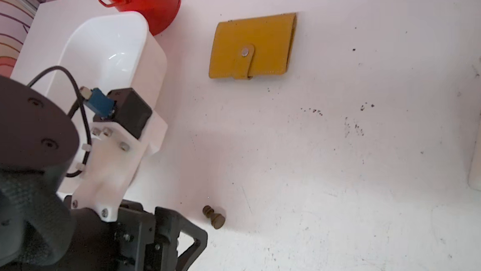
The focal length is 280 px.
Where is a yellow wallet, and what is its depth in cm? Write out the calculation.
Pixel: (251, 50)
Opposite edges: (211, 53), (292, 43)
Apparent size = √((292 − 211)² + (53 − 43)²) = 82 px
Physical size ≈ 10.8 cm
Depth = focal length × physical size ÷ apparent size = 280 × 10.8 ÷ 82 = 36.9 cm
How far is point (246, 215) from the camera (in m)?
0.309
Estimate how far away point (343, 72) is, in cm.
31.0
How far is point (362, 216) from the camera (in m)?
0.263
